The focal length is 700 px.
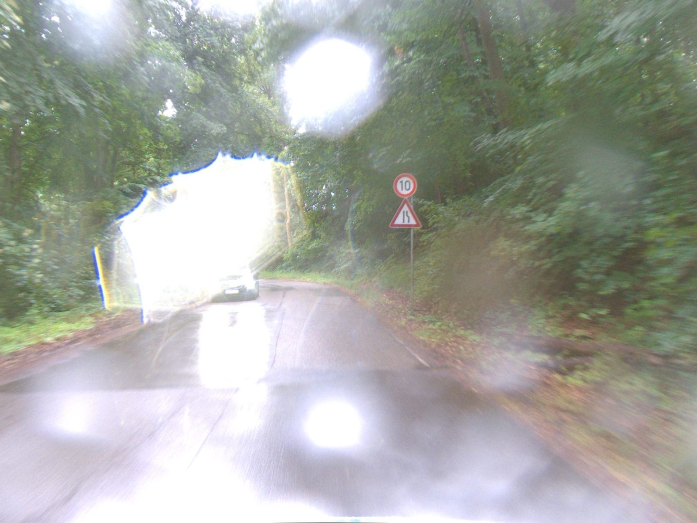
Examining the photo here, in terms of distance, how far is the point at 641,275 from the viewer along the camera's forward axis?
478 inches

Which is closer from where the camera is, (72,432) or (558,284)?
(72,432)

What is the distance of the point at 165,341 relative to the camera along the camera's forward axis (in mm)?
13047

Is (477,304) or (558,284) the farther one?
(477,304)

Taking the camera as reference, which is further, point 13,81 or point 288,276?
point 288,276

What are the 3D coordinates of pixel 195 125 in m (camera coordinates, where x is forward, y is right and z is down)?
(39.44, -8.65, -7.32)

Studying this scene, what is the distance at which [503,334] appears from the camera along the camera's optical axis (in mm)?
14765

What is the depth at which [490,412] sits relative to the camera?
280 inches

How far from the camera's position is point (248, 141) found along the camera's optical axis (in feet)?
152

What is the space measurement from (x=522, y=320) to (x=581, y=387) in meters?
6.00

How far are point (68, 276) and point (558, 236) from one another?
1568 cm

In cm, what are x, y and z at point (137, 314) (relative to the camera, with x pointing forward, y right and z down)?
(2017, -609, 146)

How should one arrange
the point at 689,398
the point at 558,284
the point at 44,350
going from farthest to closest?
the point at 558,284, the point at 44,350, the point at 689,398

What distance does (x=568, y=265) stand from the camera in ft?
47.0

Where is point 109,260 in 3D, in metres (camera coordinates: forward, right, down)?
(30.95, -10.62, -0.03)

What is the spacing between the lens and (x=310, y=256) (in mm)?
63275

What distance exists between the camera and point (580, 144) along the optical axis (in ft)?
45.0

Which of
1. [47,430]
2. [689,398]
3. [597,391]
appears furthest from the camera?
[597,391]

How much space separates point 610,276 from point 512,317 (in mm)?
4051

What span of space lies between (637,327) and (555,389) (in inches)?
155

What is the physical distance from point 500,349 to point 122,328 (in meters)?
8.80

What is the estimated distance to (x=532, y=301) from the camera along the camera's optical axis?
15726 millimetres

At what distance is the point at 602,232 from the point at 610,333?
1.73 meters
